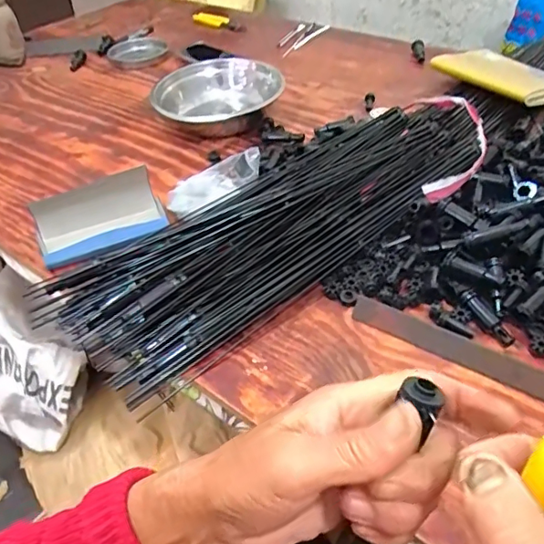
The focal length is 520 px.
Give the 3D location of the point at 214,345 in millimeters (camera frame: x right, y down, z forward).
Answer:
(-60, 77, 545)

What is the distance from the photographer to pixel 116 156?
887 millimetres

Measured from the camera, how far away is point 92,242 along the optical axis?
677mm

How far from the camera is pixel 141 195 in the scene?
2.423ft

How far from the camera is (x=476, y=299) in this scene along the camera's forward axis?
1.808ft

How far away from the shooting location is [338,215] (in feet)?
2.090

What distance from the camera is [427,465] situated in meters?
0.226

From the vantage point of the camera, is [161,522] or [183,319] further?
[183,319]

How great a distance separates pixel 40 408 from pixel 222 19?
3.281 ft

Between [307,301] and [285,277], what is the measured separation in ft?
0.125

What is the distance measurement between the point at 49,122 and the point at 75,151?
0.175 metres

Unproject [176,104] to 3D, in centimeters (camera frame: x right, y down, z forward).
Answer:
(-17.5, -30.7, 95.7)

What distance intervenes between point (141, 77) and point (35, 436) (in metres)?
0.786

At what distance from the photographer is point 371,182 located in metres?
0.675

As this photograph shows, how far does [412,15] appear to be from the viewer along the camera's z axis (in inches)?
75.39

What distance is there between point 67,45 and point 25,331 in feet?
2.506

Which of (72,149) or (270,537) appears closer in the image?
(270,537)

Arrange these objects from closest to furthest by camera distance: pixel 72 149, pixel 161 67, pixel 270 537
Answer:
pixel 270 537, pixel 72 149, pixel 161 67

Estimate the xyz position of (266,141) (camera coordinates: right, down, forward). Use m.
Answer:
(-0.008, -0.206, 0.828)

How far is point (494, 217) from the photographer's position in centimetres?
60.6

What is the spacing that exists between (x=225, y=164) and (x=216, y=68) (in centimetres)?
37.8

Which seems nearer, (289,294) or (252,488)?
(252,488)

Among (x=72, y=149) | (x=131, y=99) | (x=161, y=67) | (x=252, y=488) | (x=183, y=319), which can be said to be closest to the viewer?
(x=252, y=488)
